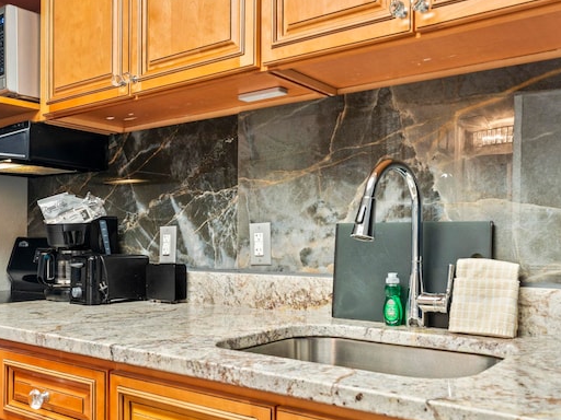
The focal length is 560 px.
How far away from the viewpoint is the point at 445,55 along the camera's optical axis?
130 centimetres

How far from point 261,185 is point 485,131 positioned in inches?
28.7

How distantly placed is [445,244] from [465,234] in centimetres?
5

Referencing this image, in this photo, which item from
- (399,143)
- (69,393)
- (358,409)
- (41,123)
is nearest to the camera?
(358,409)

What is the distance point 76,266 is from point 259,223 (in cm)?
66

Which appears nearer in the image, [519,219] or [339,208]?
[519,219]

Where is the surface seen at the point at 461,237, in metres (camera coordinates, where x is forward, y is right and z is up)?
(1.37, 0.45, -0.07)

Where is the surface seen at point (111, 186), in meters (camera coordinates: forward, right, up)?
(2.32, -0.70, 0.10)

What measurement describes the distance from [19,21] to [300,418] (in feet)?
5.62

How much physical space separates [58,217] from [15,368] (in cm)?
81

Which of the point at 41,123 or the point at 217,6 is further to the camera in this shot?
the point at 41,123

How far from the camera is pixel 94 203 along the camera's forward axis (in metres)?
2.26

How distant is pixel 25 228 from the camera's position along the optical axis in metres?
2.68

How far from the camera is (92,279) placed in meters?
1.85

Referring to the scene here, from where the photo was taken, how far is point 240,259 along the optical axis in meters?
1.86

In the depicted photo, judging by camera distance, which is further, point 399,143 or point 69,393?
point 399,143

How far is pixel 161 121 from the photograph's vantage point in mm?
2101

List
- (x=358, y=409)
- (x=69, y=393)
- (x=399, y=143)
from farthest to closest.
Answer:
(x=399, y=143) > (x=69, y=393) > (x=358, y=409)

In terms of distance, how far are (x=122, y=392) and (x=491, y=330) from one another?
81cm

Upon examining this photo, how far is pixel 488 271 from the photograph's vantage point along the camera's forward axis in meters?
1.25

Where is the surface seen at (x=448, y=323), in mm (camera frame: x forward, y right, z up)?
(1322, 404, -273)

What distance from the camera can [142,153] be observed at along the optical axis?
7.23 feet

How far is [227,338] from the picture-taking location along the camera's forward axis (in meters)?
1.24
